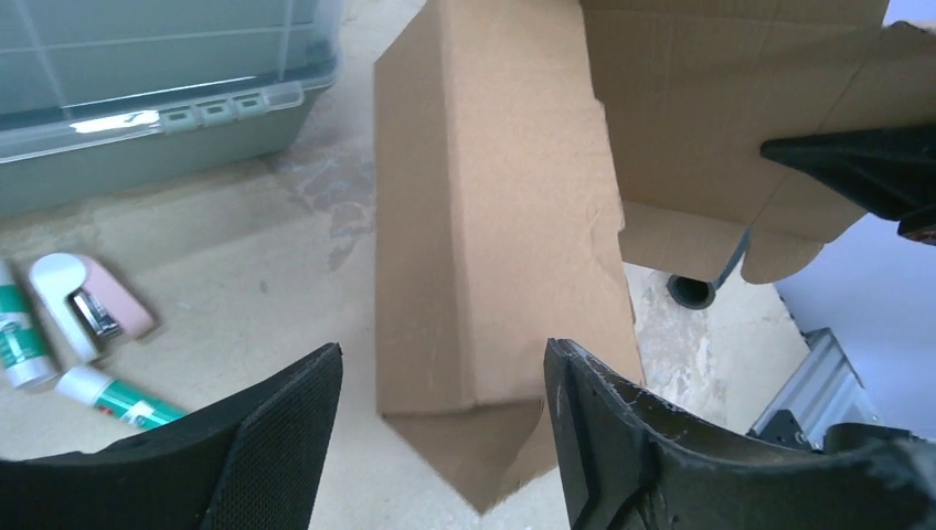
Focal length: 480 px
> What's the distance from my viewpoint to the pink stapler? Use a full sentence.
The estimated depth of the pink stapler from the camera is 28.5 cm.
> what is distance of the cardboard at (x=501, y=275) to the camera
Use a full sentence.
From the lens, the cardboard at (x=501, y=275) is about 17.4 cm away.
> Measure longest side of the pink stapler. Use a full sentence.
Based on the photo, the length of the pink stapler is estimated at 5.8 cm.
